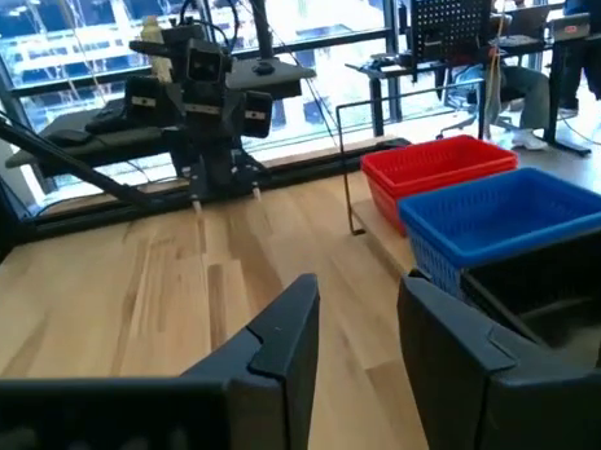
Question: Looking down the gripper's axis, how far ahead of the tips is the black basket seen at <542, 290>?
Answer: 18.6 cm or so.

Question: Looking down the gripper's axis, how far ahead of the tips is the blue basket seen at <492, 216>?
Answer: 31.3 cm or so.

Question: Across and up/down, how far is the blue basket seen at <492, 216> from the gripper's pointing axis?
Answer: The alignment correction needed for the blue basket seen at <492, 216> in the tool frame is 16.8 cm to the right and 9.5 cm down.

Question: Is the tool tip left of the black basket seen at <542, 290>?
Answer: yes

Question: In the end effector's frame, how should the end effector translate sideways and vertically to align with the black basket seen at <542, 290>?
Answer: Shift 15.9 cm to the right and 10.9 cm down.

